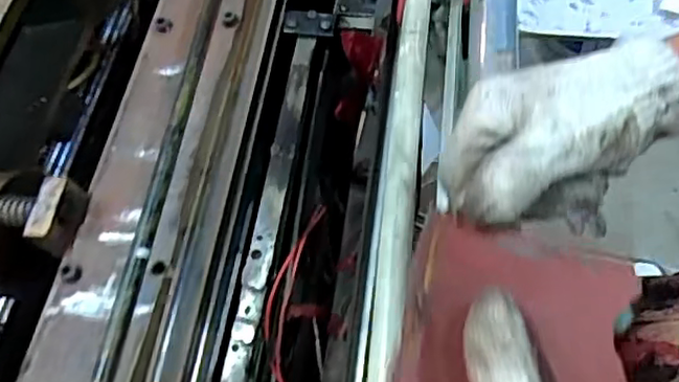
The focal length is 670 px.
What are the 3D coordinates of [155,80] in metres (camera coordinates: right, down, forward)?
(-0.095, -0.059, 0.357)

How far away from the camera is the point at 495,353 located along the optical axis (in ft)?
0.823

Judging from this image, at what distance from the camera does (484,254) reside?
28.7 centimetres

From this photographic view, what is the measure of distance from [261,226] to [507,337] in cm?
33.9

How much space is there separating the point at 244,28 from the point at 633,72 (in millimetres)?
206

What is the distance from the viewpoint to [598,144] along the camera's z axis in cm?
30.0

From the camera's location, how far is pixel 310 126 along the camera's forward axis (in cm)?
64.0

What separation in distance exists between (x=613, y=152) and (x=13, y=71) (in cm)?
38.7

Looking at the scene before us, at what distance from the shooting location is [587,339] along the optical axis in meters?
0.273

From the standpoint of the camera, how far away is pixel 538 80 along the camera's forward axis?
31.5 centimetres

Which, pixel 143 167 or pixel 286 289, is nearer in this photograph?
pixel 143 167

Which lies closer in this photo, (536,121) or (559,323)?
(559,323)

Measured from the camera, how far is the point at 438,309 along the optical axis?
27.6 centimetres

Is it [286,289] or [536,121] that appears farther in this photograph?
[286,289]

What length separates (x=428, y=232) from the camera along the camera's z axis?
0.960ft

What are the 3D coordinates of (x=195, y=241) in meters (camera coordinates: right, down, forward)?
(-0.064, 0.022, 0.308)

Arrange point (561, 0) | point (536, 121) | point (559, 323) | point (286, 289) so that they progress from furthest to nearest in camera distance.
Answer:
1. point (561, 0)
2. point (286, 289)
3. point (536, 121)
4. point (559, 323)

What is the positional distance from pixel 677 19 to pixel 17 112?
1308 mm

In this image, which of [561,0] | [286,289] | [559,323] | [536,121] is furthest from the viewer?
[561,0]

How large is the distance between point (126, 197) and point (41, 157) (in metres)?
0.168

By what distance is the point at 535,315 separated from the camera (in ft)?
0.905

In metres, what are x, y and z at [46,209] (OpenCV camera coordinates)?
(-0.130, 0.008, 0.311)

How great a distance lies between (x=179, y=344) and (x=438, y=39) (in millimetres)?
400
